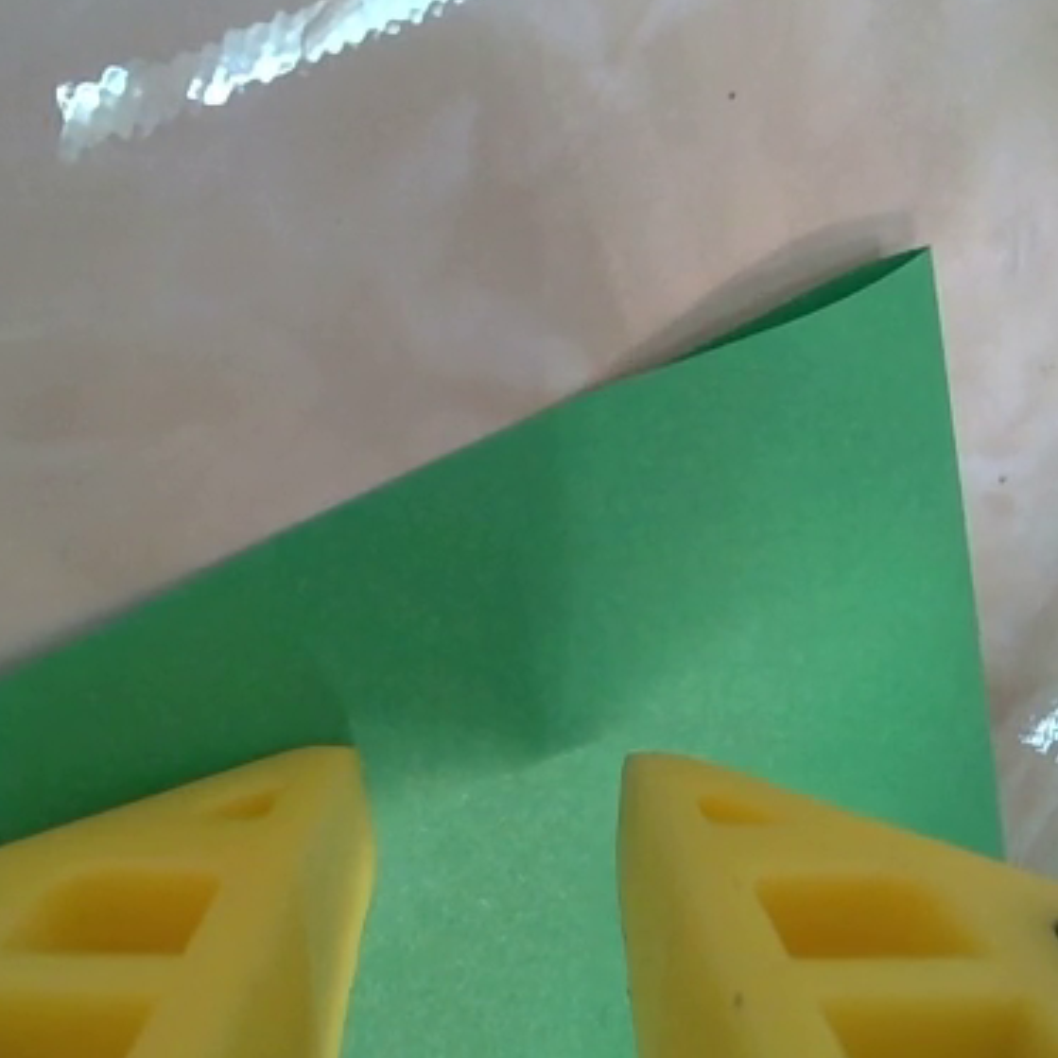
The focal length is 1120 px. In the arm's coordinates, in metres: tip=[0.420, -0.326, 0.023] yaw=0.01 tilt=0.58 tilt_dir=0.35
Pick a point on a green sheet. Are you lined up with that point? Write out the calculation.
Green sheet: at (707, 557)
Spot straight below the gripper: (461, 776)
Offset right in the image ≈ 0.026 m
Offset up in the image ≈ 0.016 m
Image right, in the arm's axes = (cos(yaw), sin(yaw)) = (cos(0.01), sin(0.01)) = (1.000, 0.010)
Image up, in the arm's axes = (-sin(yaw), cos(yaw)) = (-0.010, 1.000)
Move = offset right × image right + offset up × image up = 0.026 × (1.000, 0.010) + 0.016 × (-0.010, 1.000) = (0.026, 0.016) m
Goal = tip + move = (0.420, -0.326) + (0.026, 0.016) = (0.446, -0.310) m
Length of the move = √(0.026² + 0.016²) = 0.031 m
Lined up (within 0.02 m)? 0.031 ≥ 0.02, so no
